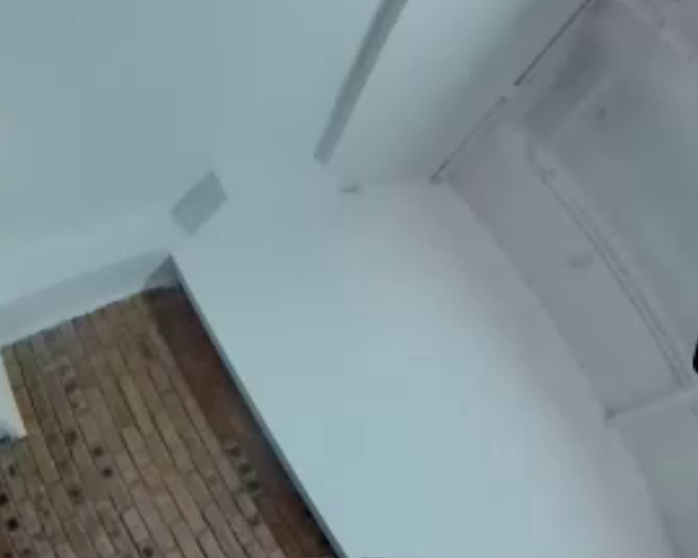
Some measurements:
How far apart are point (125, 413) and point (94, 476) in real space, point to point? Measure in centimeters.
22.6
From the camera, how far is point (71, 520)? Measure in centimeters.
86.3
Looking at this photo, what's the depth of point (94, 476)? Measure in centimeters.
96.6
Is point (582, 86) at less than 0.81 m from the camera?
no
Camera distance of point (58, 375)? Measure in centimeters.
109.3
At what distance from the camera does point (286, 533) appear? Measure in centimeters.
109.3
